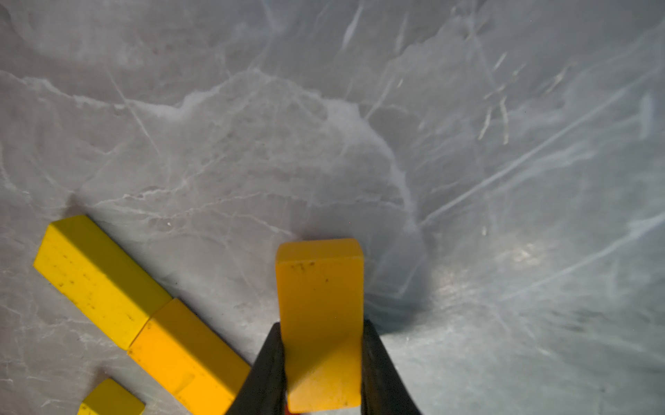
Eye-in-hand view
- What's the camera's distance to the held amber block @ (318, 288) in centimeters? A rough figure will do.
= 8
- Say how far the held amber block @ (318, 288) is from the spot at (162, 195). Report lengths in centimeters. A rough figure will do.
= 8
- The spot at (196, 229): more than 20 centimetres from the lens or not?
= no
